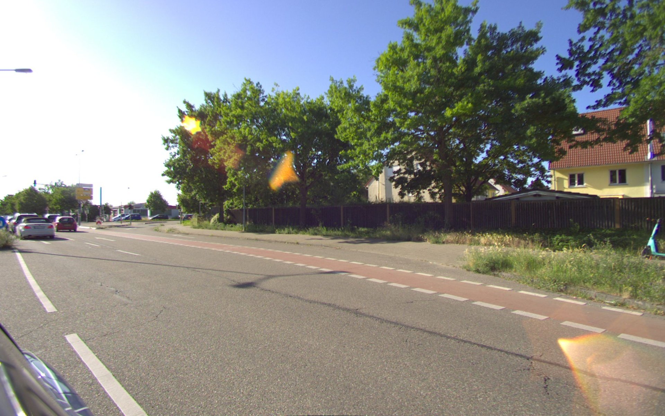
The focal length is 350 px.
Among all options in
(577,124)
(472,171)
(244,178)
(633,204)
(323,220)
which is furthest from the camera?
(323,220)

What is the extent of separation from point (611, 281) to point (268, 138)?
20.1m

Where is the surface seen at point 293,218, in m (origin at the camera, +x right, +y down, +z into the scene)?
(-2.84, 0.96, 29.22)

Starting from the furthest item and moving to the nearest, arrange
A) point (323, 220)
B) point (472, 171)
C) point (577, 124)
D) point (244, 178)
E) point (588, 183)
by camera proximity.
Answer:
point (588, 183) → point (323, 220) → point (244, 178) → point (472, 171) → point (577, 124)

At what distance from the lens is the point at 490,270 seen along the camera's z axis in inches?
373

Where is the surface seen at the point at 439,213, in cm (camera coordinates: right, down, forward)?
(669, 36, 2065)

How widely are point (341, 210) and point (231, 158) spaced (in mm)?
9623

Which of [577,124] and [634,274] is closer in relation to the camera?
[634,274]

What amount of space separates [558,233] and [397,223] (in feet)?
29.2

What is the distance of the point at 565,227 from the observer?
15483 millimetres

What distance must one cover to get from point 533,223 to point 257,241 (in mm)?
15117

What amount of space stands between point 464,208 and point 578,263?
12.0m

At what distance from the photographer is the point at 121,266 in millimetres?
10073

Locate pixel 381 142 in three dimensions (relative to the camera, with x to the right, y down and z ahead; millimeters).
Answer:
(2338, -2716, 14961)

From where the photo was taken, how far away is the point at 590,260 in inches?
291

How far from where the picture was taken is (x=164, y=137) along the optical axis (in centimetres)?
3321

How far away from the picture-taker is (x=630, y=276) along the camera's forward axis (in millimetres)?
6553

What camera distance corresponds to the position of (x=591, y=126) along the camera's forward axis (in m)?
12.8

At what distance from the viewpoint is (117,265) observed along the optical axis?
10.4m

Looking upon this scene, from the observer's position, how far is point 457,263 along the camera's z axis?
11006mm

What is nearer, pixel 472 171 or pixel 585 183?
pixel 472 171

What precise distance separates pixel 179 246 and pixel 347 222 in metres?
11.9
